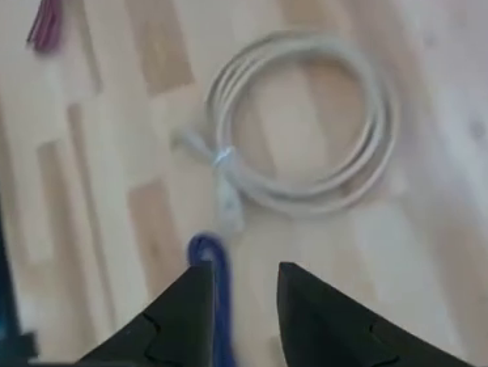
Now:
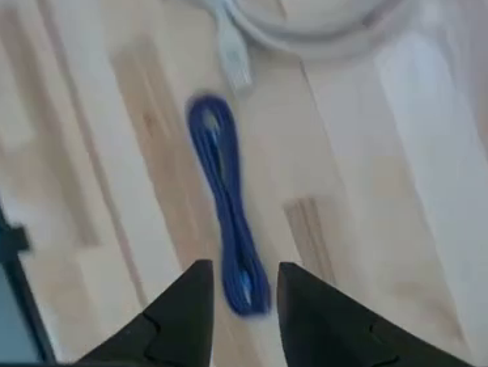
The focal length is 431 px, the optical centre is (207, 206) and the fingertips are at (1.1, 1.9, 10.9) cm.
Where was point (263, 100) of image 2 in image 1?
[253, 246]
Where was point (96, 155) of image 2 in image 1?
[106, 275]
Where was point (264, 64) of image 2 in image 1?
[256, 217]
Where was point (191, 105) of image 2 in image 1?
[192, 241]
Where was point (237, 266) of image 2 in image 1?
out of view
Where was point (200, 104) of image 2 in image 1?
[200, 240]
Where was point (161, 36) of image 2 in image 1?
[171, 183]
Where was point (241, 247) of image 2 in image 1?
out of view
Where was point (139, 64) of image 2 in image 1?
[151, 202]
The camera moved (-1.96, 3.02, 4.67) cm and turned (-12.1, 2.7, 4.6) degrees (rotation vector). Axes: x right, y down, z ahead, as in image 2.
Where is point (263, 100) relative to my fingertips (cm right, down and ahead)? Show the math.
Match in image 1: (253, 246)
Lens distortion: small
With the camera's turn undone = (253, 246) rotated by (12.1, -2.7, -4.6) degrees = (232, 152)
Shift in y = 152 - 100 = 52 px
Pixels from centre = 152 - 206 = -54 px
Depth = (focal length * move down - pixels from centre * move ahead) / shift = (431 * 3.02 - (-54) * 4.67) / 52 = (1301.62 - (-252.18)) / 52 = 1553.8 / 52 = 29.9 cm
Right of the camera = (x - centre x) * depth / focal length = (263 - 207) * 29.9 / 431 = 3.9 cm
Down from the camera = (y - centre y) * depth / focal length = (100 - 206) * 29.9 / 431 = -7.4 cm
From the fingertips = (right, down, depth) - fingertips = (3.9, -7.4, 29.9) - (1.1, 1.9, 10.9) = (2.8, -9.3, 19.0) cm
Between the fingers? no
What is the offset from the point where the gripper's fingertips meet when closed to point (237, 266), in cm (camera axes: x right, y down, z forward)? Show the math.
Match in image 1: out of view, so can't triangulate
Depth by eye ~ 30.6 cm
Right of the camera = (x - centre x) * depth / focal length = (237 - 207) * 30.6 / 431 = 2.1 cm
Down from the camera = (y - centre y) * depth / focal length = (266 - 206) * 30.6 / 431 = 4.3 cm
From the fingertips = (right, down, depth) - fingertips = (2.1, 4.3, 30.6) - (1.1, 1.9, 10.9) = (1.0, 2.4, 19.7) cm
Between the fingers? no
